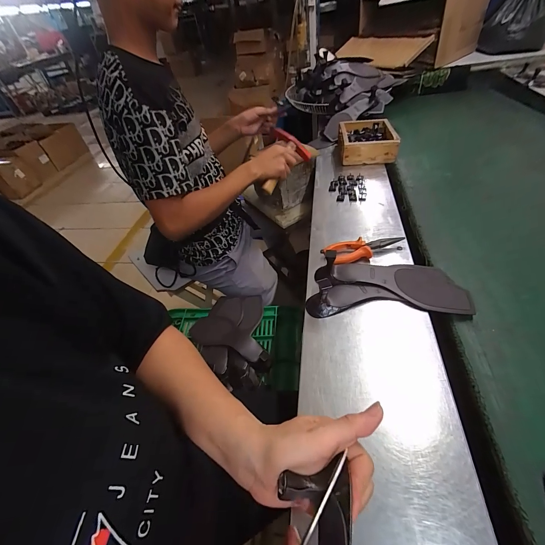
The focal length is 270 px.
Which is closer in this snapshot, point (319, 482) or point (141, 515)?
point (141, 515)

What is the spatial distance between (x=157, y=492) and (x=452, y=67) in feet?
6.102

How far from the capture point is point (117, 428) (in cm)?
18.7

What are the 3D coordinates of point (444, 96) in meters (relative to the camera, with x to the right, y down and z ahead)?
(0.820, -0.837, 1.281)

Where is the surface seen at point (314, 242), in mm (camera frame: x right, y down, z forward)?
(90, -64, 576)

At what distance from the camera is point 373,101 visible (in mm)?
946

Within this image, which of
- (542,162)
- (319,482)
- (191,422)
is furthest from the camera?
(542,162)

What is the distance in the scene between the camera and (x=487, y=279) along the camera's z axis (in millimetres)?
477

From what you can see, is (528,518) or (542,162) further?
(542,162)

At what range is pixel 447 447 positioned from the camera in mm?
310

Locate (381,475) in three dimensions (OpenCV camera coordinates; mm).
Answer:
(121, 227, 301)

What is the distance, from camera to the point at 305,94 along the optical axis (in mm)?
1143

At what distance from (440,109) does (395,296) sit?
1.233 metres

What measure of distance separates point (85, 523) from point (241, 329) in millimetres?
520

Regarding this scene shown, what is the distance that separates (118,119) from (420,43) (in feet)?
4.457

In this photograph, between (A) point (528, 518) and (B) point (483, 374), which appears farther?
(B) point (483, 374)

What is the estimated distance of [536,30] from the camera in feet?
3.983

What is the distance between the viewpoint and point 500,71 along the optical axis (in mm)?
1203

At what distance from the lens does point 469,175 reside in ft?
2.318

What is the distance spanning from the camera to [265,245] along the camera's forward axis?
4.187 feet

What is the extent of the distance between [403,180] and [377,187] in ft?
0.311

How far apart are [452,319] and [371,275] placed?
14.0 cm

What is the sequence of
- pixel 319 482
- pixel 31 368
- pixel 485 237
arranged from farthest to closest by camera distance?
pixel 485 237 > pixel 319 482 > pixel 31 368
